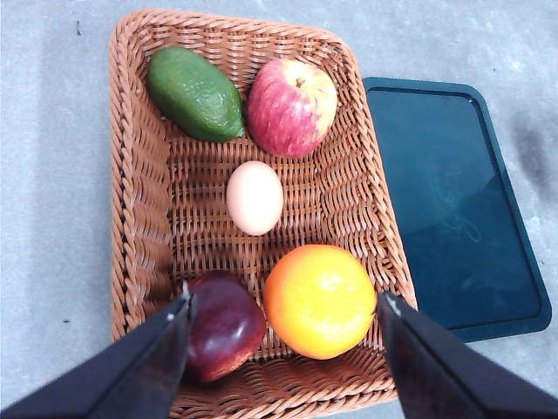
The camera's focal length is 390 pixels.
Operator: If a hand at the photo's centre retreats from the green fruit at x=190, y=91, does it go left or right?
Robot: Right
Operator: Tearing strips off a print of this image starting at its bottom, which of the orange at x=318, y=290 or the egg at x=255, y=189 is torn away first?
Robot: The orange
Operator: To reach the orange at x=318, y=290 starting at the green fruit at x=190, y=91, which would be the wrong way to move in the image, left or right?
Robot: Left
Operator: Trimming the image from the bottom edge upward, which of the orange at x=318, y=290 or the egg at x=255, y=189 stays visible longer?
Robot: The egg
